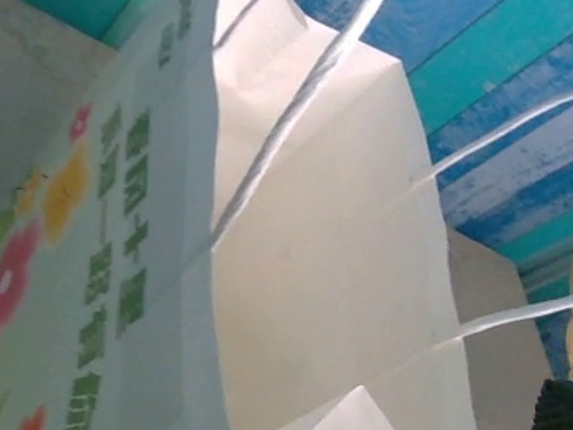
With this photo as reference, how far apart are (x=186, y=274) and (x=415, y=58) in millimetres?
555

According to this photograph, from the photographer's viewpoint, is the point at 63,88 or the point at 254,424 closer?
the point at 254,424

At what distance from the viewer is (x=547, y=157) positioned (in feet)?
2.71

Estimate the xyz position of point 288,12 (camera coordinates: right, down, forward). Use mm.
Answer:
(1, -85, 267)

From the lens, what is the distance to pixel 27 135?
1.543ft

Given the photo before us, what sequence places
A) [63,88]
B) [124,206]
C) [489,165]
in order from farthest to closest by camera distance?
[489,165] > [63,88] > [124,206]

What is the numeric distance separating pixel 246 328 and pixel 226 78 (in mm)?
121

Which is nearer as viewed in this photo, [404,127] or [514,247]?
[404,127]

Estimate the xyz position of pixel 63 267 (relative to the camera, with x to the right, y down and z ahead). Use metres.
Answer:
(-0.089, 0.021, 0.251)

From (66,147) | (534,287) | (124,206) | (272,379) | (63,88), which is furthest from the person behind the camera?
(534,287)

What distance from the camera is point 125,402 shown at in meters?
0.18

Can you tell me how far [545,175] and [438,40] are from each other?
0.972 feet

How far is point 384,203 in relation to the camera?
282 millimetres

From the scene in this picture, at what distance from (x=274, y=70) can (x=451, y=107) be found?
48.7 cm

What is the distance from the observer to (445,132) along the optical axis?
2.527 ft

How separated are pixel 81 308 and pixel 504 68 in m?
0.59

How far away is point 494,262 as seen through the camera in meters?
0.95

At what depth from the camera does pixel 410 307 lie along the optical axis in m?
0.25

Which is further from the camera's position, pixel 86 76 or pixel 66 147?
pixel 86 76

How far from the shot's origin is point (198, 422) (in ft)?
0.48

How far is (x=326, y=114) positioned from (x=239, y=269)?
0.301ft

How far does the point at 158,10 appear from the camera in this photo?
270 millimetres

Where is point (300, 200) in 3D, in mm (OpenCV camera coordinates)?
(6, -8, 324)
